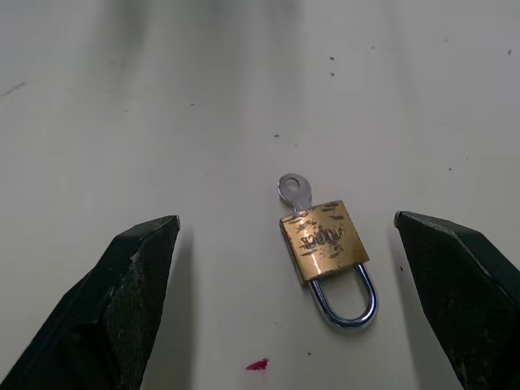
how long the brass padlock seen at <320, 235> is? Answer: Roughly 5.6 cm.
How much jaw opening does the brass padlock seen at <320, 235> require? Answer: Roughly 2.3 cm.
I want to know how far the brass padlock seen at <320, 235> is from the camera. Answer: Roughly 10.5 cm.
